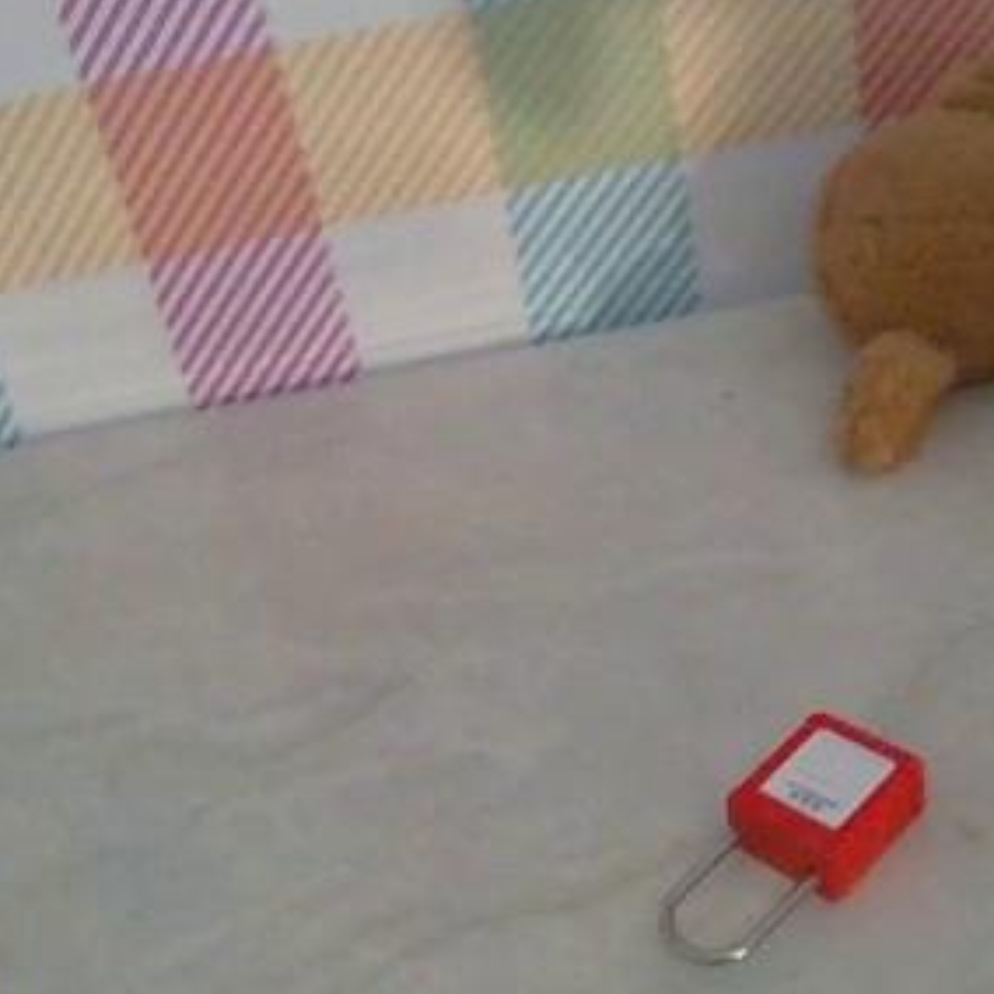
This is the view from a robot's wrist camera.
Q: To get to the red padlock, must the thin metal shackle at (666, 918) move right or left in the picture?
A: right
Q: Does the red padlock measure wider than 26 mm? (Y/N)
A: Y
